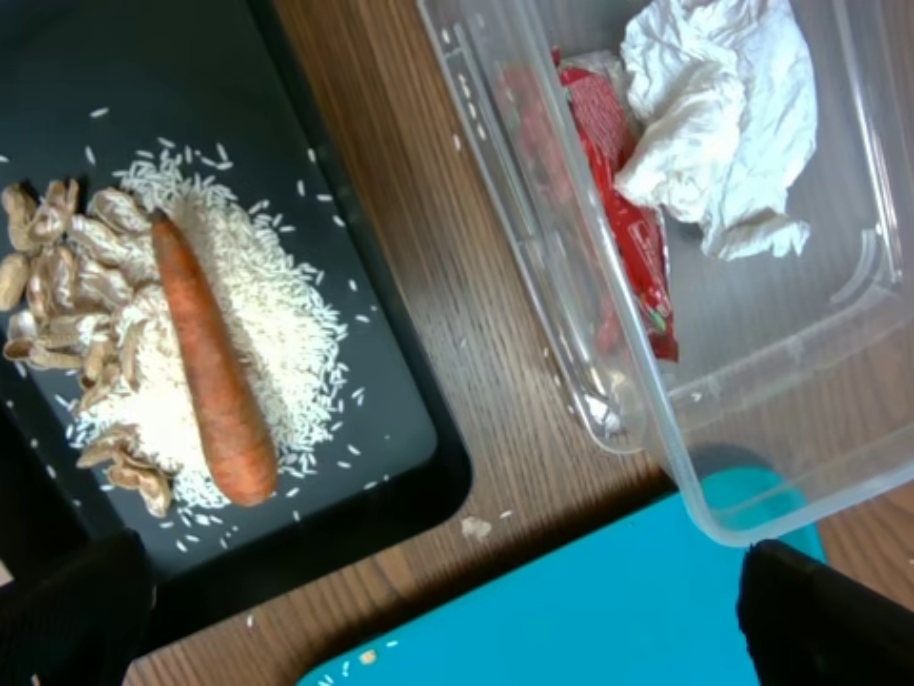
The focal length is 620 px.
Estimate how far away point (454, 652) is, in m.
0.327
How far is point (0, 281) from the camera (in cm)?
24.8
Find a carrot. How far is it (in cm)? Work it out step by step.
Pixel: (240, 454)
Opposite edges: (160, 215), (257, 504)
Span in pixels = √((257 − 160)² + (504 − 215)²) = 305 px
Real span ≈ 12.6 cm
Depth = focal length × real span / span in pixels = 620 × 12.6 / 305 = 25.6 cm
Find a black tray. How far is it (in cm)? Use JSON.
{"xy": [193, 75], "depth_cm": 24.6}
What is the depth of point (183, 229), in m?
0.255
